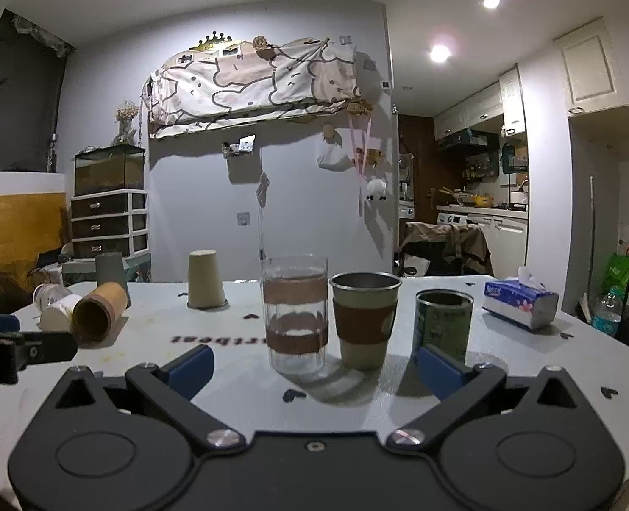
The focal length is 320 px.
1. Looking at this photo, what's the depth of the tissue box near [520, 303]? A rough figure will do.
416 millimeters
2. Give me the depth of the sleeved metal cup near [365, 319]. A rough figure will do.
329 millimeters
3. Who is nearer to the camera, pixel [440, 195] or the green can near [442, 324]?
the green can near [442, 324]
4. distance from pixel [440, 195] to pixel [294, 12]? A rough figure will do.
2675 millimeters
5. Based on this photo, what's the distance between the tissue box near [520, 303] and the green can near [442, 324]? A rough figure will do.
206 millimeters
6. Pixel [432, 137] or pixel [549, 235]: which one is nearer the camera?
pixel [549, 235]
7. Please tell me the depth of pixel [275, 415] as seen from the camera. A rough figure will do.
263 millimeters
